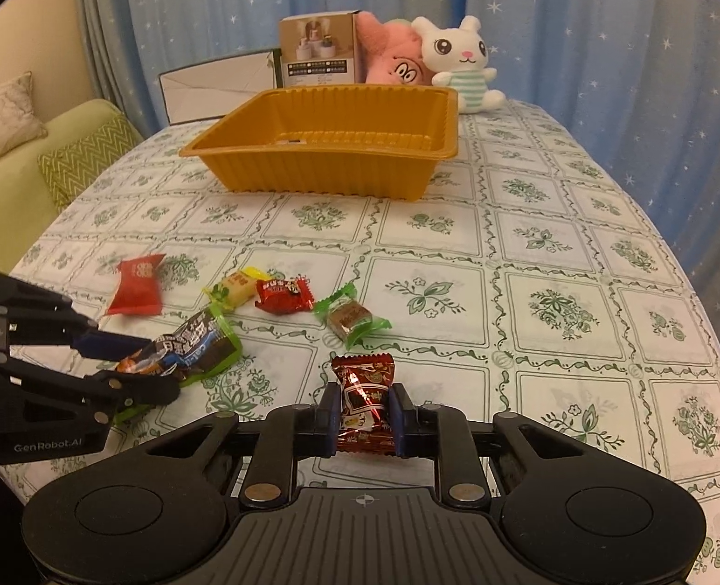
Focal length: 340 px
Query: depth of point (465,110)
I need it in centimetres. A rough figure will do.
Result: 50 cm
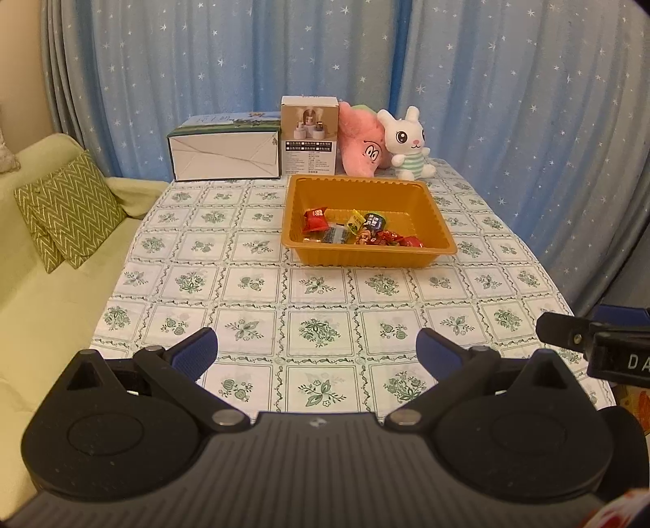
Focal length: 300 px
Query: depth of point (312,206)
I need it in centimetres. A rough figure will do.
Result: 59 cm
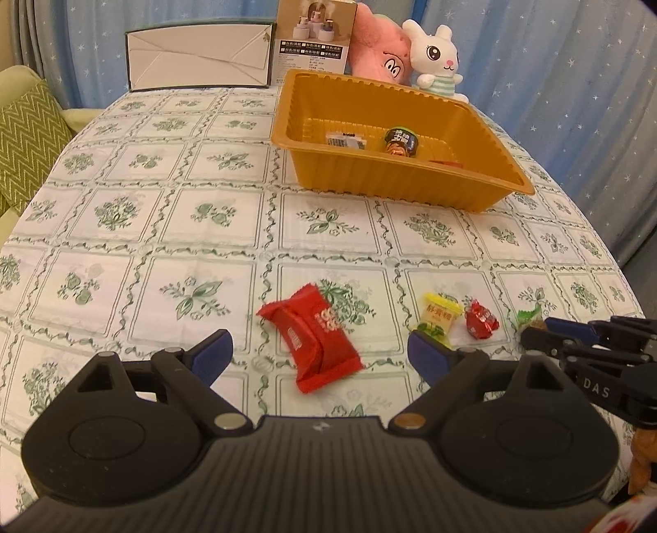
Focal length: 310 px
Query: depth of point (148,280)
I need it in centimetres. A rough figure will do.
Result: 20 cm
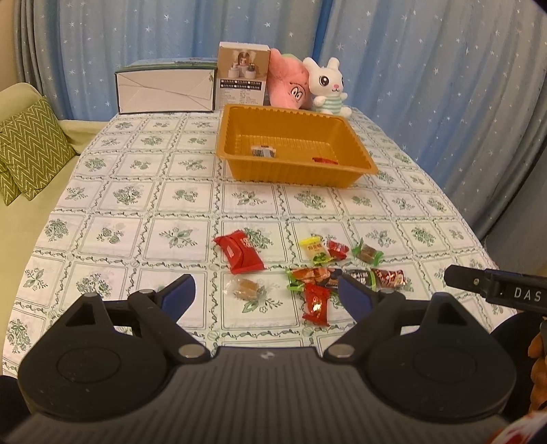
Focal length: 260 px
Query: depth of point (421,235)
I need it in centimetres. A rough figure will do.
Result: 38 cm
